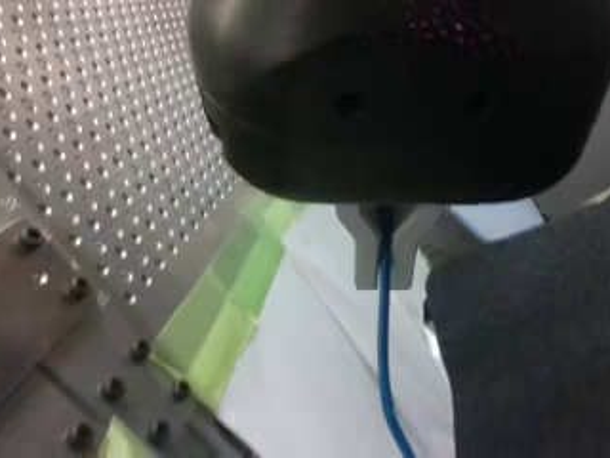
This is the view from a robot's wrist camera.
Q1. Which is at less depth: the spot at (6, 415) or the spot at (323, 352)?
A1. The spot at (6, 415) sits closer.

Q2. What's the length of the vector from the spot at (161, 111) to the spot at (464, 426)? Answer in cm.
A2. They're about 47.4 cm apart.

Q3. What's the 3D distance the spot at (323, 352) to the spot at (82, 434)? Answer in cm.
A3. I'd say 24.4 cm.

